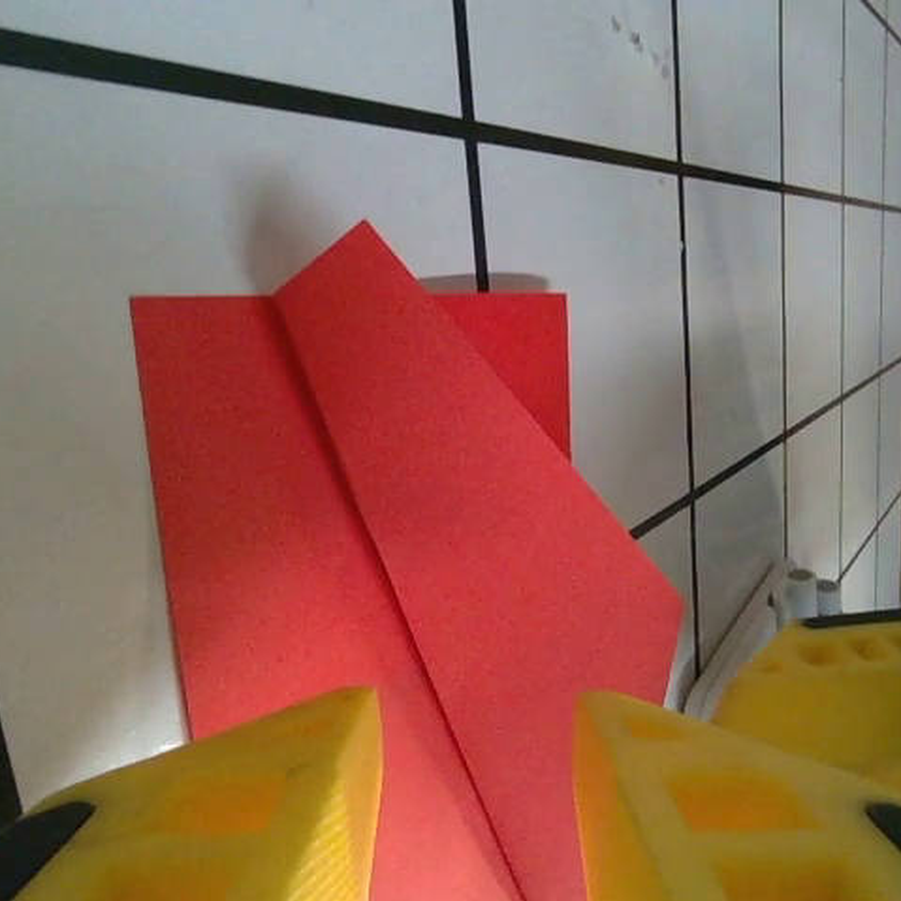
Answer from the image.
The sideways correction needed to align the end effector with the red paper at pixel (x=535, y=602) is 11 millimetres right.
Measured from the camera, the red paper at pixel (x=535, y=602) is 133 millimetres away.
